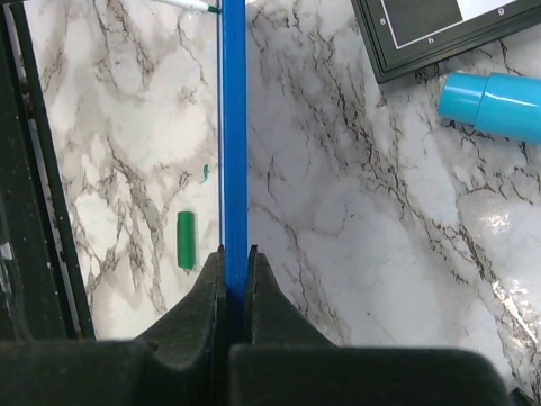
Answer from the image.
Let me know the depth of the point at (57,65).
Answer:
approximately 37.3 cm
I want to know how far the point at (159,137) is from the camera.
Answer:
approximately 33.9 cm
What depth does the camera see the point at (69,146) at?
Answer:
approximately 37.4 cm
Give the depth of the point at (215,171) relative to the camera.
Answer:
approximately 32.2 cm
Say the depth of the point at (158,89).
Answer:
approximately 33.6 cm
